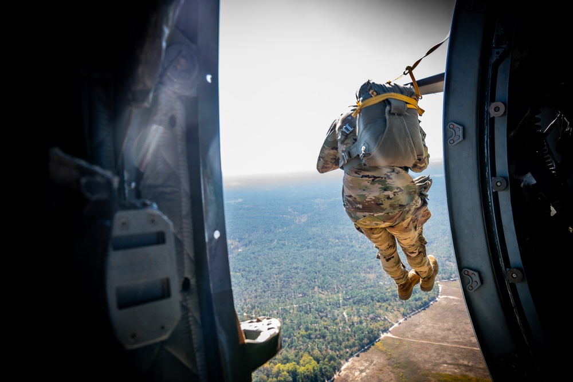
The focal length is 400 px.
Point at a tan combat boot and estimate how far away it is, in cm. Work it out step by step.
Position in the image: (431, 277)
Edge pixels: (425, 291), (435, 258)
Size in pixels = √((435 - 425)² + (291 - 258)²) = 34 px
Real size ≈ 25.4 cm
Depth = focal length · real size / size in pixels = 400 · 25.4 / 34 = 298.8 cm
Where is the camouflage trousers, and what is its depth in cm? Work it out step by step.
Position in the image: (404, 237)
Edge pixels: (387, 214), (422, 278)
Size in pixels = √((422 - 387)² + (278 - 214)²) = 73 px
Real size ≈ 47.5 cm
Depth = focal length · real size / size in pixels = 400 · 47.5 / 73 = 260.3 cm
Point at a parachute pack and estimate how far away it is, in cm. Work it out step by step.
Position in the image: (384, 127)
Edge pixels: (370, 166), (400, 85)
Size in pixels = √((400 - 370)² + (166 - 85)²) = 86 px
Real size ≈ 47.4 cm
Depth = focal length · real size / size in pixels = 400 · 47.4 / 86 = 220.5 cm
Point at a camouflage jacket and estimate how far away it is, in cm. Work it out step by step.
Position in the image: (369, 180)
Edge pixels: (322, 145), (415, 206)
Size in pixels = √((415 - 322)² + (206 - 145)²) = 111 px
Real size ≈ 67.4 cm
Depth = focal length · real size / size in pixels = 400 · 67.4 / 111 = 242.9 cm
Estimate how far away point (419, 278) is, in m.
2.873
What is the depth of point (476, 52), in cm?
137.7
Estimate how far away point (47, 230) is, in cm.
82.4
